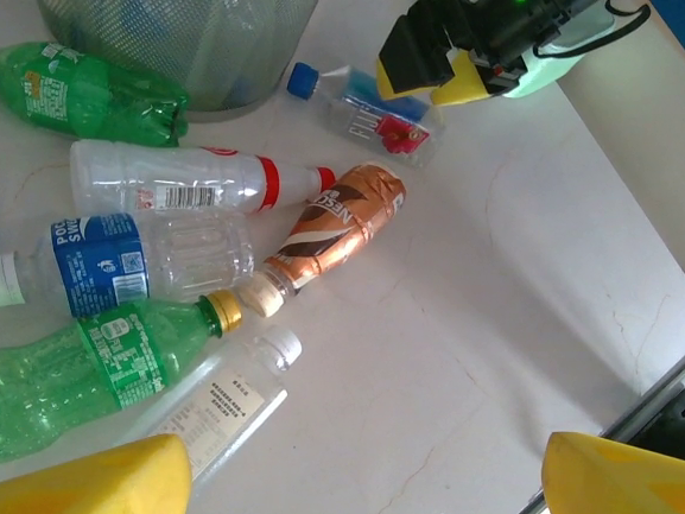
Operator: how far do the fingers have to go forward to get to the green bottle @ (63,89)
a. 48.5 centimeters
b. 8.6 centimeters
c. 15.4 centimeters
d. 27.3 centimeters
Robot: d
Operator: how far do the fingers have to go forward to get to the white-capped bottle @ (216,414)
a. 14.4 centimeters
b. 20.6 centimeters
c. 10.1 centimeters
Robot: a
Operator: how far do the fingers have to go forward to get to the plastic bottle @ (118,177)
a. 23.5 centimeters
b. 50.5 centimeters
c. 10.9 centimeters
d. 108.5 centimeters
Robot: a
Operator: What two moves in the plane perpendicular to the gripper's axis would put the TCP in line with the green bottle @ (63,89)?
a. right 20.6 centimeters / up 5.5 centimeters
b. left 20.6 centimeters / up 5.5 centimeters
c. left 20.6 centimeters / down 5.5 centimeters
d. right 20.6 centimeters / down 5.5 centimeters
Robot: b
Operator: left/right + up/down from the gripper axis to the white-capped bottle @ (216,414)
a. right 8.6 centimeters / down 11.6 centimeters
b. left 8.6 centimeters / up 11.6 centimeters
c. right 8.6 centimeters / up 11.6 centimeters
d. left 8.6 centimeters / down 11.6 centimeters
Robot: d
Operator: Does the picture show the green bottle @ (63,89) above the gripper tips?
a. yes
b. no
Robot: a
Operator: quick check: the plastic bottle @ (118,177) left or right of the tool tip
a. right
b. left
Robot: b
